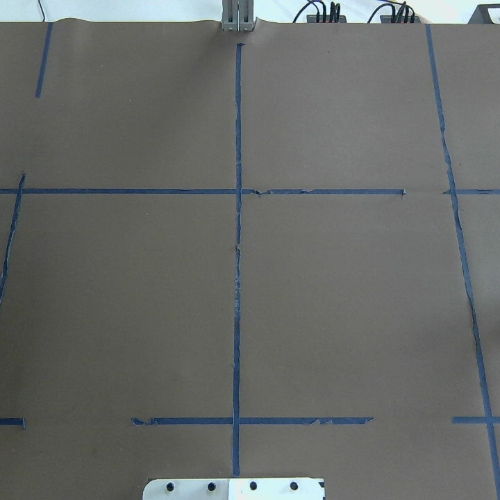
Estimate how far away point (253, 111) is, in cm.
96.4
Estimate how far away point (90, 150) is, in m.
0.930
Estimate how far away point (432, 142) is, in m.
0.938
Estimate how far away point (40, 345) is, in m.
0.794
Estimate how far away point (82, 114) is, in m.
0.954
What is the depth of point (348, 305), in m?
0.824
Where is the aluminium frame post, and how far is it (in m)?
(237, 15), 0.988 m
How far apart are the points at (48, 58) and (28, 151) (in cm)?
21.7
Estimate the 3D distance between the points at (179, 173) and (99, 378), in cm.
39.0
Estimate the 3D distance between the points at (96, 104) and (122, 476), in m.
0.682
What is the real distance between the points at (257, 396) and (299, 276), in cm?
21.3
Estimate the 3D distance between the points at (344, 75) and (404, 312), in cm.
49.6
